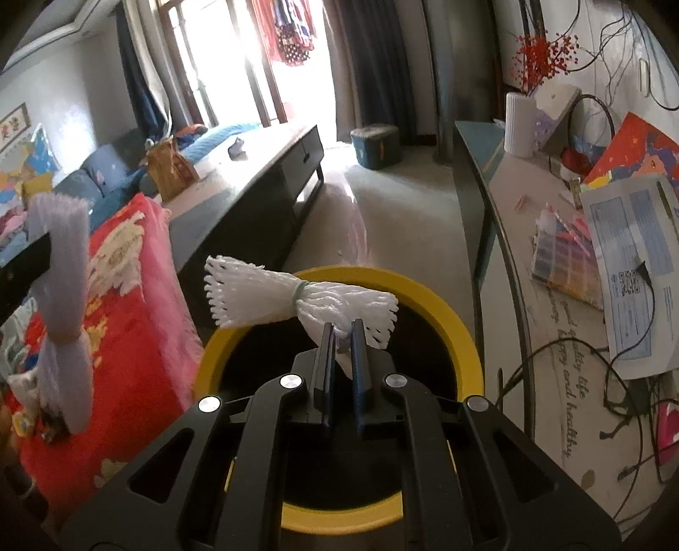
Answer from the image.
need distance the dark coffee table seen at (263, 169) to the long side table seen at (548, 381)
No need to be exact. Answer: 0.99 metres
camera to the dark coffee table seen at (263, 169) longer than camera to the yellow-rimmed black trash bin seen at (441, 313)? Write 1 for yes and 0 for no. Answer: 1
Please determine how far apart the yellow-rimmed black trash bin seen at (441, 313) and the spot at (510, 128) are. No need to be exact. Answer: 0.71 metres
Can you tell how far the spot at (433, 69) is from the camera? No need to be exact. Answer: 1.15 metres
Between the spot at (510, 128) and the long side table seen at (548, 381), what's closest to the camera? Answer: The long side table seen at (548, 381)
